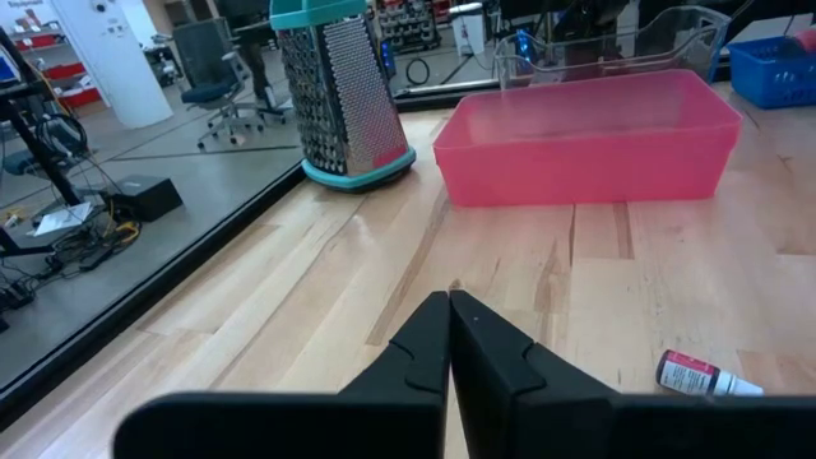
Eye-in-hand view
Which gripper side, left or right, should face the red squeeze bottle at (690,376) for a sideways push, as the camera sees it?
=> Right.
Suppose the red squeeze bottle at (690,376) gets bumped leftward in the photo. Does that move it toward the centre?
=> Yes.
